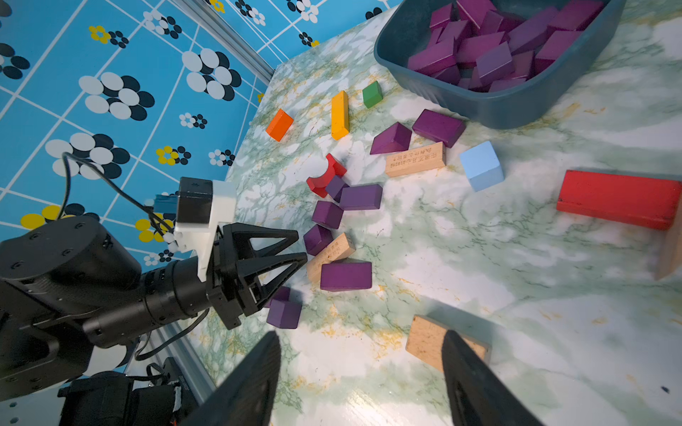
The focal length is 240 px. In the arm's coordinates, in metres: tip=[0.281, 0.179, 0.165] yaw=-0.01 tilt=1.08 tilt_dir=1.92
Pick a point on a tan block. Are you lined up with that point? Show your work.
Tan block: at (425, 338)
Where the gripper would land if lowered straight down: (453, 348)
Error right in the picture ≈ -0.014 m
Error up in the picture ≈ 0.007 m
Picture right, in the arm's axes = (cos(yaw), sin(yaw)) = (cos(-0.01), sin(-0.01)) = (1.000, -0.010)
Picture up, in the arm's axes = (-sin(yaw), cos(yaw)) = (0.010, 1.000)
Move = error right × picture right + error up × picture up = -0.014 × (1.000, -0.010) + 0.007 × (0.010, 1.000) = (-0.014, 0.007) m
Target = tip + move = (0.281, 0.179) + (-0.014, 0.007) = (0.267, 0.186) m
Distance to move = √((-0.014)² + 0.007²) = 0.016 m
Lined up (within 0.02 m)? 0.016 < 0.02, so yes
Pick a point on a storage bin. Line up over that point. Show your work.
Storage bin: at (516, 107)
Where the gripper would land if lowered straight down: (453, 348)
Error right in the picture ≈ 0.098 m
Error up in the picture ≈ 0.174 m
Picture right, in the arm's axes = (cos(yaw), sin(yaw)) = (cos(-0.01), sin(-0.01)) = (1.000, -0.010)
Picture up, in the arm's axes = (-sin(yaw), cos(yaw)) = (0.010, 1.000)
Move = error right × picture right + error up × picture up = 0.098 × (1.000, -0.010) + 0.174 × (0.010, 1.000) = (0.100, 0.173) m
Target = tip + move = (0.281, 0.179) + (0.100, 0.173) = (0.381, 0.352) m
Distance to move = √(0.100² + 0.173²) = 0.200 m
Lined up already (within 0.02 m)? 0.200 ≥ 0.02, so no
